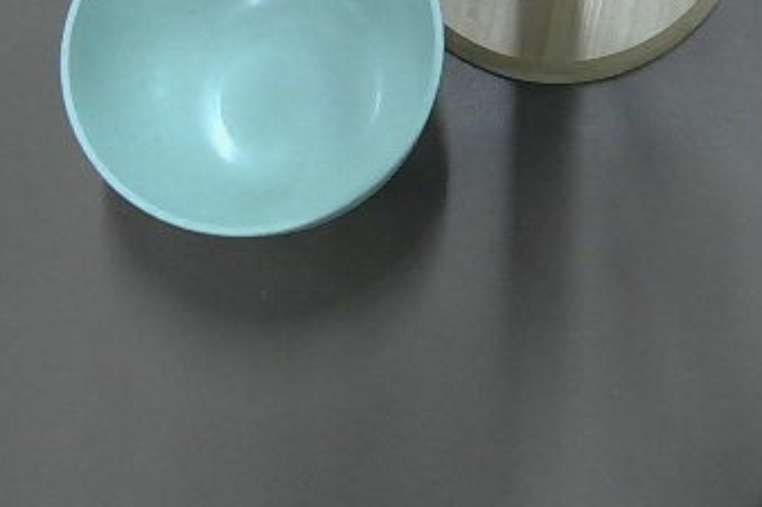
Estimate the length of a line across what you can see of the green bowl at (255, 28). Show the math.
Real size ≈ 13.3 cm
Opposite edges: (61, 54), (440, 54)
Size in pixels = 440 - 61 = 379 px
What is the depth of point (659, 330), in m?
0.395
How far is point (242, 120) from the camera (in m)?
0.409
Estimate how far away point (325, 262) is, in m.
0.406
